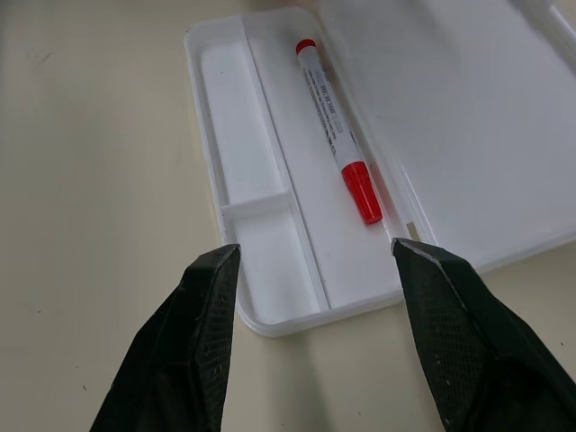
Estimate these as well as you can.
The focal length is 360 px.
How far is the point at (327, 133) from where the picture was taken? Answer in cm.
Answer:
Roughly 19.7 centimetres
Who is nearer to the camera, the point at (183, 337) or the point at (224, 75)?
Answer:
The point at (183, 337)
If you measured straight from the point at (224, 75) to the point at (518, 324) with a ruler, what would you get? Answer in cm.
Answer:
Roughly 20.6 centimetres
